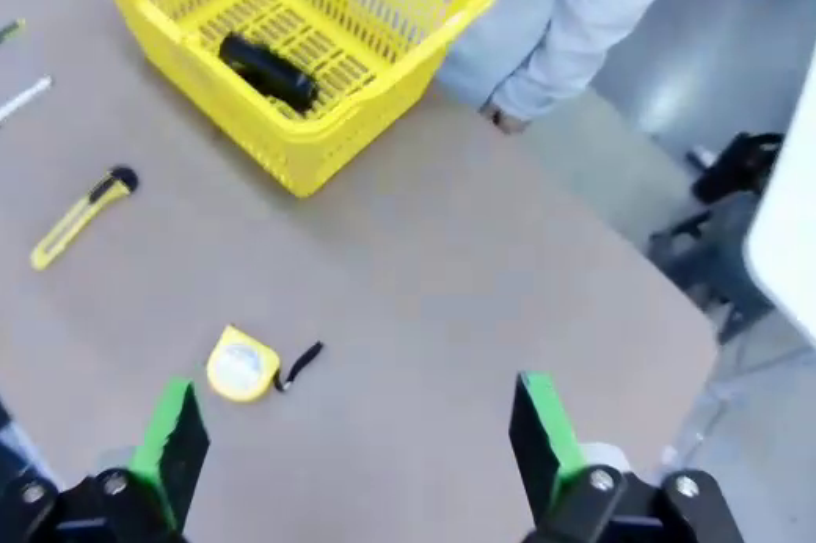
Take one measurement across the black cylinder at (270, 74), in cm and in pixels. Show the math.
Actual span ≈ 12.3 cm
Edge pixels: (221, 41), (314, 103)
Span in pixels = √((314 - 221)² + (103 - 41)²) = 112 px
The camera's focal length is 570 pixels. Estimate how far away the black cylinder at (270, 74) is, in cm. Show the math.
Distance = focal length × actual span / span in pixels = 570 × 12.3 / 112 = 62.6 cm
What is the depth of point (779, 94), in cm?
208.3
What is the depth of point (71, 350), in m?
0.49
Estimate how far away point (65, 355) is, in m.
0.49
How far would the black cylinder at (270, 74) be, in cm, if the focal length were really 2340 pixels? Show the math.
Distance = focal length × actual span / span in pixels = 2340 × 12.3 / 112 = 257.0 cm
